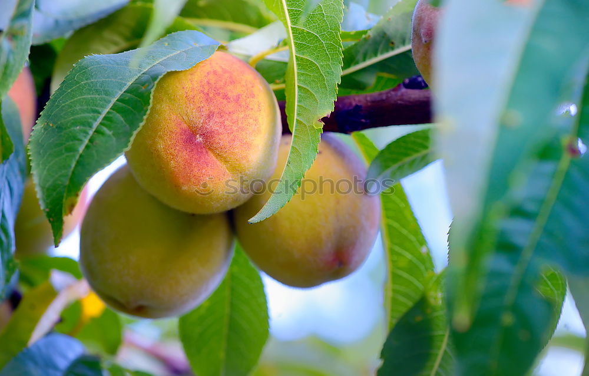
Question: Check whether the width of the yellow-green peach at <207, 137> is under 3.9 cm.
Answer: No

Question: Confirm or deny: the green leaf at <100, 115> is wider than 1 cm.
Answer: Yes

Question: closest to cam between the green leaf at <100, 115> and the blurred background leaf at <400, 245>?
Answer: The green leaf

